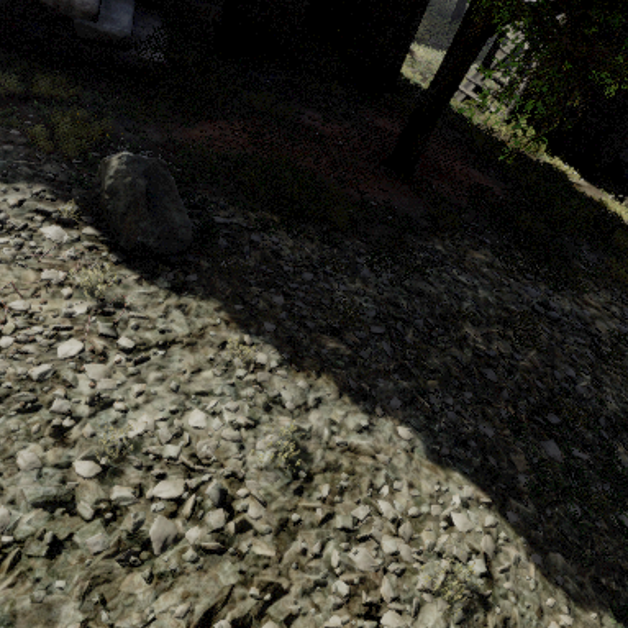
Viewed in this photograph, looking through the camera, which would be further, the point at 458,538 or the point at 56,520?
the point at 458,538

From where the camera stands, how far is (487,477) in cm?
498

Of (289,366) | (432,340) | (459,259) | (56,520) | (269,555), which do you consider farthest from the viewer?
(459,259)

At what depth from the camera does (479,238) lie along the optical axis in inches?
350

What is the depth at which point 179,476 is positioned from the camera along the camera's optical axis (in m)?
4.00

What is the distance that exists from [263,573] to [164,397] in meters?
1.61

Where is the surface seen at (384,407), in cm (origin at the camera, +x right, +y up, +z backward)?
(72, -92, -521)

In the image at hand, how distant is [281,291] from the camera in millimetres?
6039

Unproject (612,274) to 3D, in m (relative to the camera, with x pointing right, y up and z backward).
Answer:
(5.58, 0.74, -9.36)

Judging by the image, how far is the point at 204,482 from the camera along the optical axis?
4.02m

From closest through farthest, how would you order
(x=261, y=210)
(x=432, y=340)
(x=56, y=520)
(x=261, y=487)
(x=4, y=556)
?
(x=4, y=556)
(x=56, y=520)
(x=261, y=487)
(x=432, y=340)
(x=261, y=210)

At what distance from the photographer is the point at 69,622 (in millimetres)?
3139

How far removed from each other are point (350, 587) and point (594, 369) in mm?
5092

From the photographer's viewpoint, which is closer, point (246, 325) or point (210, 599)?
point (210, 599)

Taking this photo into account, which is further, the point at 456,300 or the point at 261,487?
the point at 456,300

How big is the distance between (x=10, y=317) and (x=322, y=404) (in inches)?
108

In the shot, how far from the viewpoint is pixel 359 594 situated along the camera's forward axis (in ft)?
12.4

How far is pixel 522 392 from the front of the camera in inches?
240

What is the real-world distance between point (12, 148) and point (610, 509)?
7.75 meters

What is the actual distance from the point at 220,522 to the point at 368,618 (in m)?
1.22

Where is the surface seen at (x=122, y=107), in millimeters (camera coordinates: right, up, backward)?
(-2857, 3128, -8056)

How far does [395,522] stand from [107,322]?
120 inches

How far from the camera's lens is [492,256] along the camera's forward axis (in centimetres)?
856
